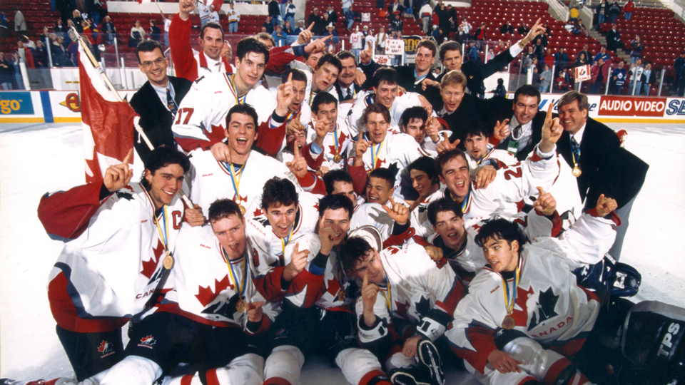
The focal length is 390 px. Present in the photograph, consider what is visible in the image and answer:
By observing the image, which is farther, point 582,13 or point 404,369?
point 582,13

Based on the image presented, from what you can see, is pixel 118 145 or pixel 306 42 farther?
pixel 306 42

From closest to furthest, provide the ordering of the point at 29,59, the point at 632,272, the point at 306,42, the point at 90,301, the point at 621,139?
the point at 90,301, the point at 632,272, the point at 621,139, the point at 306,42, the point at 29,59

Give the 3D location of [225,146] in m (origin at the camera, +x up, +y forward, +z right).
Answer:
(0.34, 2.94, -0.87)

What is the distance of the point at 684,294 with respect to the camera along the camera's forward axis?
3.21m

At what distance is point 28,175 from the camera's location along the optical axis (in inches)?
244

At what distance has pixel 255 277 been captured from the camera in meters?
2.61

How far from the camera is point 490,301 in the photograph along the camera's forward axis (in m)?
2.28

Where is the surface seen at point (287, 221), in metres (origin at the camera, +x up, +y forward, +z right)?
(-0.20, 2.67, -0.38)

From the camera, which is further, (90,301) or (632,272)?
(632,272)

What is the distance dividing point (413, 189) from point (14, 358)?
130 inches

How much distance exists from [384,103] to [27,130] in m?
9.83

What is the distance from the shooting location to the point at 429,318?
236cm

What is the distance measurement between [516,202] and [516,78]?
9943mm

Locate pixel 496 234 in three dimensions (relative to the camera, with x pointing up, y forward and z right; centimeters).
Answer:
(-25, 233, 91)

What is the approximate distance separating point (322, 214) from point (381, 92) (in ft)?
6.64

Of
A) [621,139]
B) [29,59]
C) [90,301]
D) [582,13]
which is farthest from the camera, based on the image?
[582,13]

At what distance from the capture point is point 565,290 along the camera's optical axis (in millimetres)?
2289

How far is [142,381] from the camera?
6.46 feet

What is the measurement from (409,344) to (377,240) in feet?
2.44

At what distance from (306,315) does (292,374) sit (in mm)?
446

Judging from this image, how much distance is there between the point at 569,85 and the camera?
38.9 ft

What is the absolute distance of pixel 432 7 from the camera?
58.5ft
